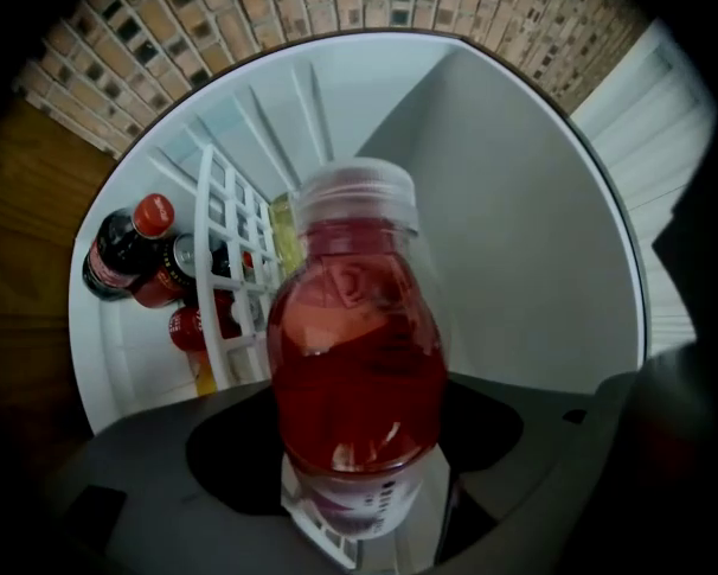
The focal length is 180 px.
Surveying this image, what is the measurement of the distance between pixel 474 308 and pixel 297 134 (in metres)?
0.25

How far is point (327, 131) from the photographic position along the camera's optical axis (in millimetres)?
120

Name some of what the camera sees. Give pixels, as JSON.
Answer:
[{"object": "drink", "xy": [357, 376]}, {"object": "white wire shelf", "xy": [229, 281]}]

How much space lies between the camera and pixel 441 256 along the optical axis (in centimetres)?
21.9

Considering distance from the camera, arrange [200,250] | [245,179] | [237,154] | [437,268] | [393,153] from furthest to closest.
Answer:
[437,268] > [393,153] > [245,179] > [237,154] > [200,250]

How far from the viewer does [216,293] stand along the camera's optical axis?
0.20 meters

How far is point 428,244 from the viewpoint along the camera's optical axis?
0.24 m

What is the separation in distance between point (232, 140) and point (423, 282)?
262 millimetres

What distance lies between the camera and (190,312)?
0.565 feet

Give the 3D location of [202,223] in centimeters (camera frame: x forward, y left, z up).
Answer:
(7.8, 8.8, 3.6)

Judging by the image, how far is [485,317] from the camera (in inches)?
6.75

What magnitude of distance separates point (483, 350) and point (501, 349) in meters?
0.03

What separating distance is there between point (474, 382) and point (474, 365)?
0.589 feet

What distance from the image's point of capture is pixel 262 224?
16.3cm

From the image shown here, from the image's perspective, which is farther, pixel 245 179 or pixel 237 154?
pixel 245 179

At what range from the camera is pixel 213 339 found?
0.07 m

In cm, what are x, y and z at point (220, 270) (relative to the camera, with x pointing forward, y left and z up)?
(20.1, 18.3, 2.2)

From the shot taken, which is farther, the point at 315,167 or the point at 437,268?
the point at 437,268
